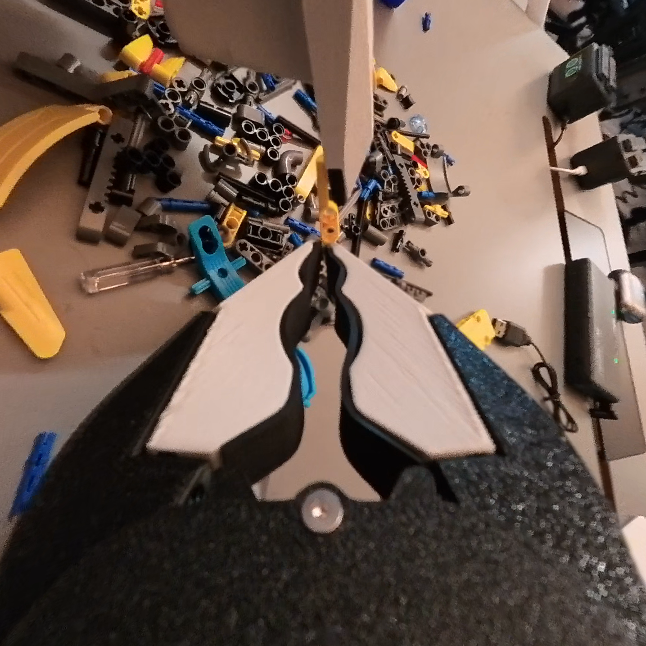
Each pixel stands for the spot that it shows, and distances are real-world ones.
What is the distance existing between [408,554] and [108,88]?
0.593ft

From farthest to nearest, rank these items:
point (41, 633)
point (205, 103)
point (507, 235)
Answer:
1. point (507, 235)
2. point (205, 103)
3. point (41, 633)

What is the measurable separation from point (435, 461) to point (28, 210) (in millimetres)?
160

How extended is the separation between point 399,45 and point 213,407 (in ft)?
1.04

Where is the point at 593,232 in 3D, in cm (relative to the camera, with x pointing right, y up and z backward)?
(32.1, 10.9, -41.5)

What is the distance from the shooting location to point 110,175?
0.14 m

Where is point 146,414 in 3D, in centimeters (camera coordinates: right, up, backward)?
(-3.4, -1.7, -7.3)

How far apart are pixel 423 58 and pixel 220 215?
24.7cm

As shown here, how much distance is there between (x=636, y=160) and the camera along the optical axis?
37.7cm

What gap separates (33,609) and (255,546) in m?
0.03

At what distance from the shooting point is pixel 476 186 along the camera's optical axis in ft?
0.97

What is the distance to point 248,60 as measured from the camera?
9.7 cm

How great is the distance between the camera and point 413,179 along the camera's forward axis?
9.51 inches

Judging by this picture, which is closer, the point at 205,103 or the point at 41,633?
the point at 41,633

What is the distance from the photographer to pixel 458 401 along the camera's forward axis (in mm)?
75

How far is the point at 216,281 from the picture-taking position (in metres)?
0.16

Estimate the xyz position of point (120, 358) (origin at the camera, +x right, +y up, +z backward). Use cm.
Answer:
(-7.9, -1.3, -14.5)

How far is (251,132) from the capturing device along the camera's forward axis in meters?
0.18

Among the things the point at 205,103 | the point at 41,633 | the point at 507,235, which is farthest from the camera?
the point at 507,235

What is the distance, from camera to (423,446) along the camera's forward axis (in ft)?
0.22

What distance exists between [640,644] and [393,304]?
0.229ft
